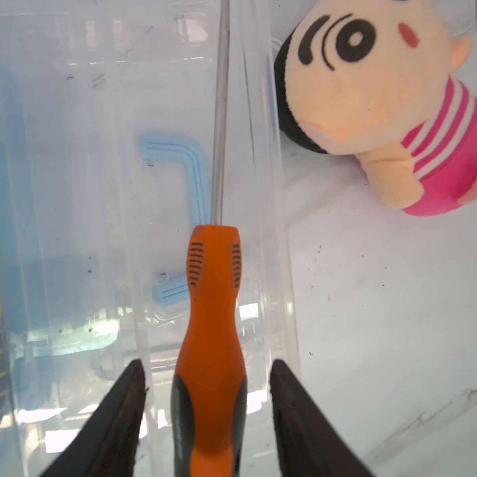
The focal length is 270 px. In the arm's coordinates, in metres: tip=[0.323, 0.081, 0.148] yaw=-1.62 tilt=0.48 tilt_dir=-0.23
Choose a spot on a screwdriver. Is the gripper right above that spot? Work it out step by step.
Screwdriver: pixel (208, 393)
Where the gripper would land: (201, 373)
Gap right in the picture: about 0.002 m
Gap up in the picture: about -0.006 m
Picture right, in the arm's axes = (cos(yaw), sin(yaw)) = (cos(-1.62), sin(-1.62)) = (-0.049, -0.999)
Picture up, in the arm's axes = (-sin(yaw), cos(yaw)) = (0.999, -0.049)
Move = gap right * picture right + gap up * picture up = 0.002 * (-0.049, -0.999) + (-0.006) * (0.999, -0.049) = (-0.006, -0.002) m
Target = tip + move = (0.323, 0.081) + (-0.006, -0.002) = (0.317, 0.079) m
Distance to move = sqrt((-0.006)^2 + (-0.002)^2) = 0.006 m
Lined up (within 0.02 m)? 0.006 < 0.02, so yes
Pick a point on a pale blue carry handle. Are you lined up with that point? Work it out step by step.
Pale blue carry handle: pixel (161, 146)
Where the gripper would land: (201, 373)
Gap right in the picture: about -0.023 m
Gap up in the picture: about 0.113 m
Picture right, in the arm's axes = (cos(yaw), sin(yaw)) = (cos(-1.62), sin(-1.62)) = (-0.049, -0.999)
Picture up, in the arm's axes = (-sin(yaw), cos(yaw)) = (0.999, -0.049)
Move = gap right * picture right + gap up * picture up = -0.023 * (-0.049, -0.999) + 0.113 * (0.999, -0.049) = (0.114, 0.017) m
Target = tip + move = (0.323, 0.081) + (0.114, 0.017) = (0.437, 0.098) m
Distance to move = sqrt(0.114^2 + 0.017^2) = 0.115 m
Lined up (within 0.02 m)? 0.115 >= 0.02, so no
